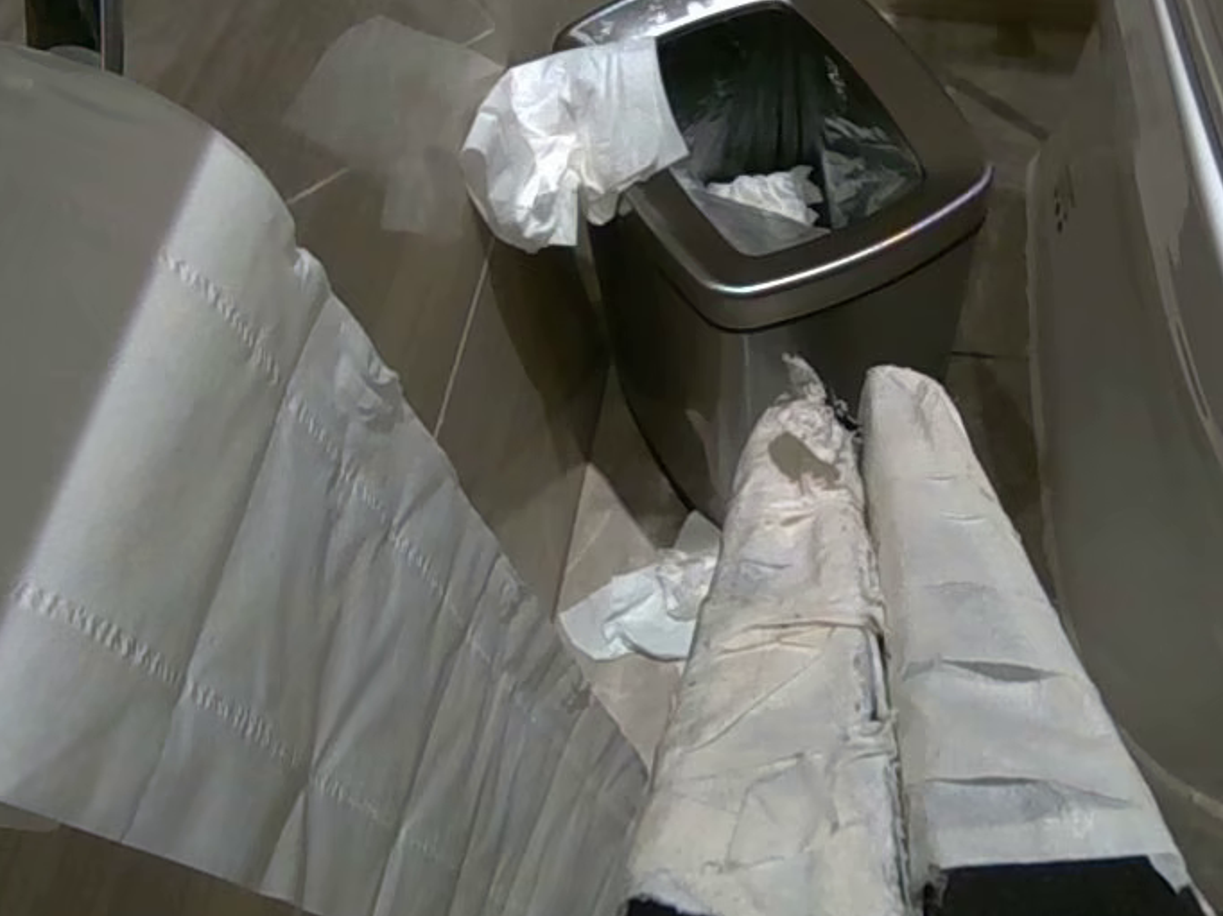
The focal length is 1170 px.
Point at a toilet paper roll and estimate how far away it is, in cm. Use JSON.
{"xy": [58, 558], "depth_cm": 14.8}
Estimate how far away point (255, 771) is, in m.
0.201
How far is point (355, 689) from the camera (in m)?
0.237
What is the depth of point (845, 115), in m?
0.647
